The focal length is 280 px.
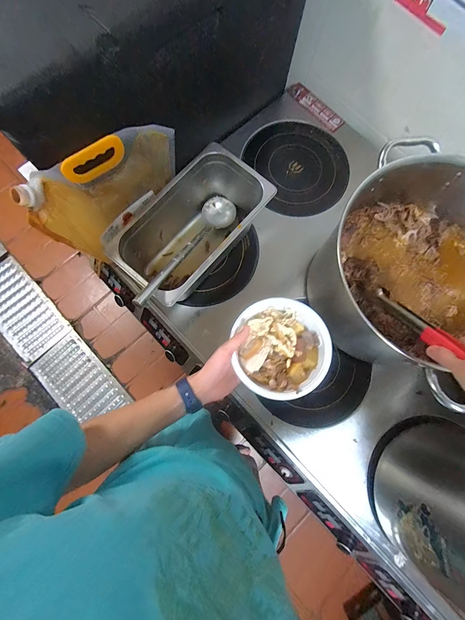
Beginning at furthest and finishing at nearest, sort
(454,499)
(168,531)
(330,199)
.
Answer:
(330,199) > (454,499) > (168,531)

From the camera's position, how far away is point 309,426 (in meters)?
0.637

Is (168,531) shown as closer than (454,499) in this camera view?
Yes

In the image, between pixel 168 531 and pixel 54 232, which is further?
pixel 54 232

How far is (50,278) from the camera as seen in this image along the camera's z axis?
1.567 meters

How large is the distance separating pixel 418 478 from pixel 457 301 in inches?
13.50

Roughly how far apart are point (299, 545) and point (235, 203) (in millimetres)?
1630

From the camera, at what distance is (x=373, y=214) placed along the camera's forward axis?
1.929ft

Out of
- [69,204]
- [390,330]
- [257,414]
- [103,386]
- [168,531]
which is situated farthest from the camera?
[103,386]

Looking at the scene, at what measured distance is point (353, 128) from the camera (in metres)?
0.780

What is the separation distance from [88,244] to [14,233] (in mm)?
1371

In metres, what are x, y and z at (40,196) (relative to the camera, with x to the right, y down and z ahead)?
(-0.298, -0.175, 0.433)

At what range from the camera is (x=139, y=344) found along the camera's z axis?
58.47 inches

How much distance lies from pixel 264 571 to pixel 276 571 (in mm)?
22

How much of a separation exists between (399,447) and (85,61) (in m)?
0.861

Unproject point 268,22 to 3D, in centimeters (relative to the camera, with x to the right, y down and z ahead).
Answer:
(7.2, -58.3, 56.6)

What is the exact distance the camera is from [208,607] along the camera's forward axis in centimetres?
22.7

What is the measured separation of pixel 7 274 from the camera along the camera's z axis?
61.13 inches

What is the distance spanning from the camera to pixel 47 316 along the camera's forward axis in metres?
1.526

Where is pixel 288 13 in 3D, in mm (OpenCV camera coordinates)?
(116, -612, 577)

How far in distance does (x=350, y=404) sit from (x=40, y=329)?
1574 millimetres

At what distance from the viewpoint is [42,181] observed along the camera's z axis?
1.380 feet

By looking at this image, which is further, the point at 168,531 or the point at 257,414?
the point at 257,414
